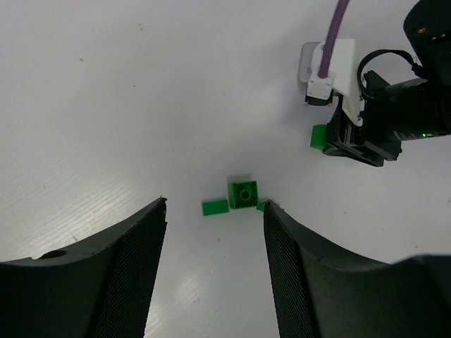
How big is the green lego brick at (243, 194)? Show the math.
Real size ~ 3.5 cm
Edge pixels: (229, 196), (257, 193)
Apparent size = sqrt((257 - 229)**2 + (196 - 193)**2) = 28 px
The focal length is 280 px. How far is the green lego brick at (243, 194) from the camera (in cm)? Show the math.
Depth = focal length * real size / apparent size = 280 * 3.5 / 28 = 35.0 cm
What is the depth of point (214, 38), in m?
0.362
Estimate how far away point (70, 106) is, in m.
0.313
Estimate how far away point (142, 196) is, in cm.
32.5
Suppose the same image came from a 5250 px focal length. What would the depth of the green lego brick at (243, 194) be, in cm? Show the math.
Depth = focal length * real size / apparent size = 5250 * 3.5 / 28 = 656.2 cm
